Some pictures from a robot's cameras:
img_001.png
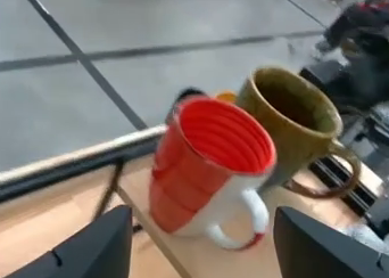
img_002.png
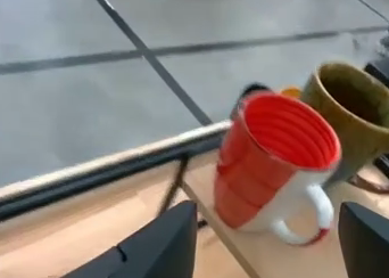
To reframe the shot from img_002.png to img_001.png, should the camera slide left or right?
right

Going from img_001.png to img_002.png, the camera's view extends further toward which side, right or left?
left

